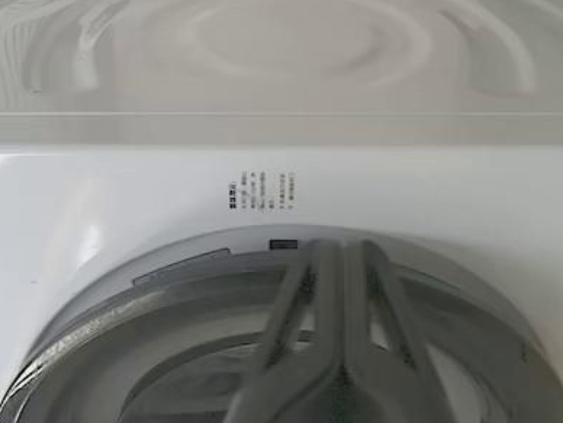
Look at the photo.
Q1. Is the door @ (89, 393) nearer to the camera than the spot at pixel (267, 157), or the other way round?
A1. the spot at pixel (267, 157)

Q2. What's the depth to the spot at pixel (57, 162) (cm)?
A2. 46.7cm

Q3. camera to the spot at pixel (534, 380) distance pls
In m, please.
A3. 0.507m

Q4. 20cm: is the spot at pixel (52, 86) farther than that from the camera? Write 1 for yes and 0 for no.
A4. 1

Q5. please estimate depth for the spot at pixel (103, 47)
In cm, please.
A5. 59.7cm

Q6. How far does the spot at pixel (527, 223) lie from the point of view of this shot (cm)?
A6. 48.9cm

